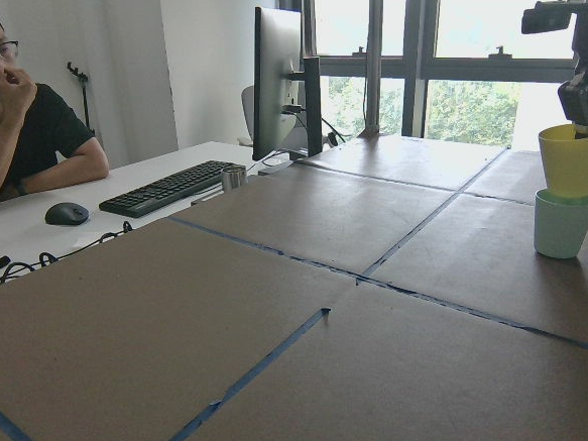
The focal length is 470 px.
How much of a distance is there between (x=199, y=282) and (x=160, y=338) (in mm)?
124

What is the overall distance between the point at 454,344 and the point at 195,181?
92.9 centimetres

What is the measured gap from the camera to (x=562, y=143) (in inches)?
22.81

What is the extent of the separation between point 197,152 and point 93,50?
1.076 m

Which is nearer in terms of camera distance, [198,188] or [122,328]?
[122,328]

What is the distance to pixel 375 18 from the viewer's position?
121.9 centimetres

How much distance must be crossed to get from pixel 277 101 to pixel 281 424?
0.832m

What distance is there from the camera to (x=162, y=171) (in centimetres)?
142.2

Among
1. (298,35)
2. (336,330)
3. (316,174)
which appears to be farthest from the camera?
(298,35)

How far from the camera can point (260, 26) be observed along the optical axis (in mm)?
939

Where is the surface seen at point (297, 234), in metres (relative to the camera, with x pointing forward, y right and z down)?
(0.756, 0.005, 0.023)

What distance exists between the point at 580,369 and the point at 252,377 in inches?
12.26

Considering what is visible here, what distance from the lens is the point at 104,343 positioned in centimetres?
50.4

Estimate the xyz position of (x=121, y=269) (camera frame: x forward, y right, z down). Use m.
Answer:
(0.661, -0.244, 0.070)

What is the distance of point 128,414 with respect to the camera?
0.409m

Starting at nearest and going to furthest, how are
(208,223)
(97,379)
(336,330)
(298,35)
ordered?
1. (97,379)
2. (336,330)
3. (208,223)
4. (298,35)

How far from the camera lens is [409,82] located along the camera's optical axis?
8.120 ft

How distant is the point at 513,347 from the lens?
1.566ft

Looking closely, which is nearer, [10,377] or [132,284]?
[10,377]

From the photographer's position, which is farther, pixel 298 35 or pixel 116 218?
pixel 298 35

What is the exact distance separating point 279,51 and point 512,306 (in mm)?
759

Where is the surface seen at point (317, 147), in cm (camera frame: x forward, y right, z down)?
(123.7, 6.1, -19.1)

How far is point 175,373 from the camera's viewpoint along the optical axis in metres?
0.456
